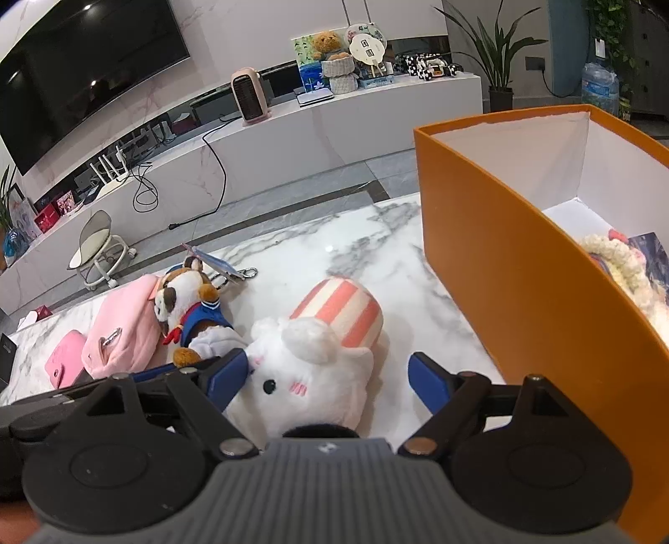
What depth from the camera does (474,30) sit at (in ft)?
3.449

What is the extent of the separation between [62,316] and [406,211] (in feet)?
1.760

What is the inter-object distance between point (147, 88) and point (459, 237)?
1582 millimetres

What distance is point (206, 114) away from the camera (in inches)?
52.14

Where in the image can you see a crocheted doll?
(618, 260)

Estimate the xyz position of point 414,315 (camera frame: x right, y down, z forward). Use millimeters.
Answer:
(65, 25, 231)

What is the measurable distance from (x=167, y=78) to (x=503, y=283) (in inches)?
62.15

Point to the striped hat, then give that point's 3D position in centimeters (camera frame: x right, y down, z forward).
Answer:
(346, 311), at (0.9, 1.4, 15.3)

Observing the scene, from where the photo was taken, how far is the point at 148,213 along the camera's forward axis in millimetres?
1277

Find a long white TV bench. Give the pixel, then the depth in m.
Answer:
(334, 134), 1.200 m

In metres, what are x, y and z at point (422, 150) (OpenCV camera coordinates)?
(0.061, -0.087, 0.188)

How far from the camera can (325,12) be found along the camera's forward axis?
3.326ft

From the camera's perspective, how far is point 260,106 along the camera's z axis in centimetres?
107.9

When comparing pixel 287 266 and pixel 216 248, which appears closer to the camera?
pixel 287 266

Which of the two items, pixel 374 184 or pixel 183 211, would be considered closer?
pixel 374 184

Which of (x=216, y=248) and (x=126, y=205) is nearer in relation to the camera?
(x=216, y=248)

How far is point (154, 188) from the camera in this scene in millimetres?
1208

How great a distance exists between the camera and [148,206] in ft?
4.118

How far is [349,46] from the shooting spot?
1.072 meters

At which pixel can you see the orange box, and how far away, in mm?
(501, 260), 144 mm

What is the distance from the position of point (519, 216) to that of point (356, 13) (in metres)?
1.498
